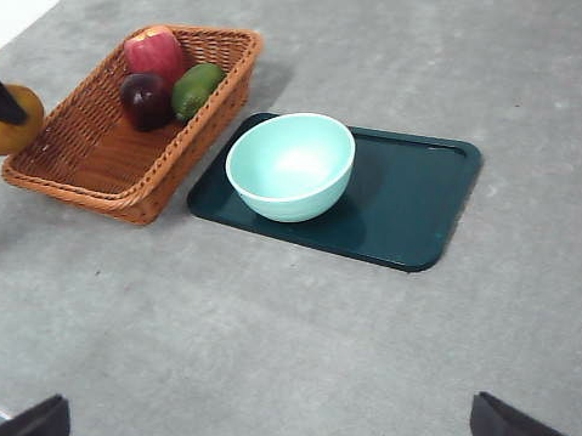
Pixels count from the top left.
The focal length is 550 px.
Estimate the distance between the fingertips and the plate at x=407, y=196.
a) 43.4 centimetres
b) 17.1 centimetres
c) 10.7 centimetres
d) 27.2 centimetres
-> a
